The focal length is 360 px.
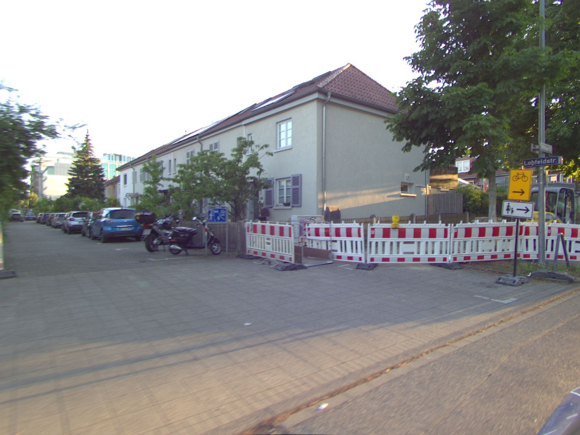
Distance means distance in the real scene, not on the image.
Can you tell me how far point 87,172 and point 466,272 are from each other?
55423 millimetres

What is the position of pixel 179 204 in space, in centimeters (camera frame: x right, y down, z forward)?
(-532, -60, 1752)

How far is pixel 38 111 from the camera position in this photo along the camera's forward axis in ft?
24.5

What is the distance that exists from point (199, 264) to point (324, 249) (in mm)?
4618

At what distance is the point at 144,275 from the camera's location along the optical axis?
789 cm

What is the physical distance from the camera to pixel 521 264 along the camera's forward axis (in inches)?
350

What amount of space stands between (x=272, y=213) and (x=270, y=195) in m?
0.83

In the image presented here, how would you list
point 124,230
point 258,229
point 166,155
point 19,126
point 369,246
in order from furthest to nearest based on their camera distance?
1. point 166,155
2. point 124,230
3. point 369,246
4. point 258,229
5. point 19,126

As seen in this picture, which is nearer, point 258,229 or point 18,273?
point 18,273

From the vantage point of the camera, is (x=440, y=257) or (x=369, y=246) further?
(x=369, y=246)

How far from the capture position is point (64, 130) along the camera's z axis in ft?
28.0

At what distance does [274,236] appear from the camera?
966 cm

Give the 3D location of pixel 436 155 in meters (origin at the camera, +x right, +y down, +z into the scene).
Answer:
(4.20, -1.70, 10.25)

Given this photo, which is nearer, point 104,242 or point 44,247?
point 44,247

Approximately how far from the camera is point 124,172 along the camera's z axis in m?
39.3

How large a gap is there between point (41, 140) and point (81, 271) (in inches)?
121

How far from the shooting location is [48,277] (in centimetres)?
743

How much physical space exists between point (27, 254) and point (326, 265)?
9937 millimetres

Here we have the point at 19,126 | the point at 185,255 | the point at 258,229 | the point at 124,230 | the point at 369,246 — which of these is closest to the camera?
the point at 19,126

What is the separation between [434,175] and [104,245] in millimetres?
17660

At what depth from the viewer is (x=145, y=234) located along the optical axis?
11779 mm

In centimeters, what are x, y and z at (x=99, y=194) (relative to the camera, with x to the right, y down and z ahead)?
(-2821, -325, 5341)

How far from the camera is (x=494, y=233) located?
9.32 m
